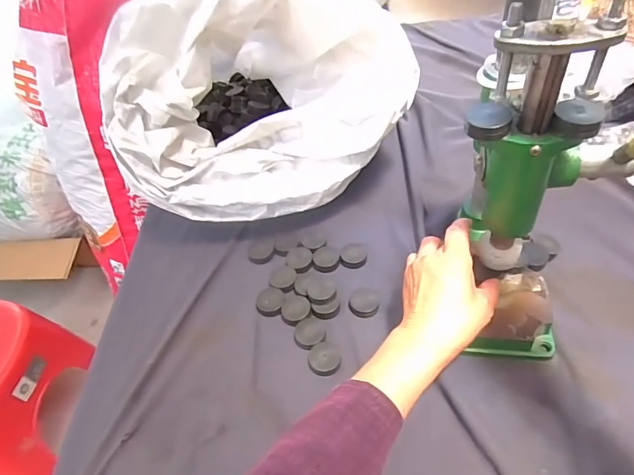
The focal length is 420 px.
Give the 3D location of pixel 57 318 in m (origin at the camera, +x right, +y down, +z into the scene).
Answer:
(-0.748, 0.234, 1.233)

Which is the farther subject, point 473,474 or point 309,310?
point 309,310

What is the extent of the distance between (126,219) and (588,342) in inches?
34.68

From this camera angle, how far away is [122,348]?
0.471 metres

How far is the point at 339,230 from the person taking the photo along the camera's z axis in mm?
552

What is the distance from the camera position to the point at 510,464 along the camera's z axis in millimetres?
353

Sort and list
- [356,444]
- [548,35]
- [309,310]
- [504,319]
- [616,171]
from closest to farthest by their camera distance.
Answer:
[548,35] < [356,444] < [616,171] < [504,319] < [309,310]

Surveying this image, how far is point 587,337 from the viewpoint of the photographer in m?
0.424

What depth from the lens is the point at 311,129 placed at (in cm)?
52.5

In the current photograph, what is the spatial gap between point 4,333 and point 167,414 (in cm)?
62.3

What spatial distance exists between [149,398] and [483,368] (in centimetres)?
33.9

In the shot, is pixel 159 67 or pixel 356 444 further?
pixel 159 67

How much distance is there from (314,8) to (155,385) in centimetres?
44.4

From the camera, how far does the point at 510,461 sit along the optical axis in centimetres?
35.5

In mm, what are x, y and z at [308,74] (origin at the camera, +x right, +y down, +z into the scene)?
(-12, -226, 571)

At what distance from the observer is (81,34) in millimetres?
712

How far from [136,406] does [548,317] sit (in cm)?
42.3

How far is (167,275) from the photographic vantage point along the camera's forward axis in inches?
21.50

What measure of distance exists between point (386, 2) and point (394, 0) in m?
0.124

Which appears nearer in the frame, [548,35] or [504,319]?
[548,35]

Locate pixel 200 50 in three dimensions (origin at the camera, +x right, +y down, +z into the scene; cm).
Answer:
(-13.0, -21.0, 46.8)

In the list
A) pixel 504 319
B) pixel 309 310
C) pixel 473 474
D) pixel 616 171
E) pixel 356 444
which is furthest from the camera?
pixel 309 310

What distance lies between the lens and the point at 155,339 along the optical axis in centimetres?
47.8
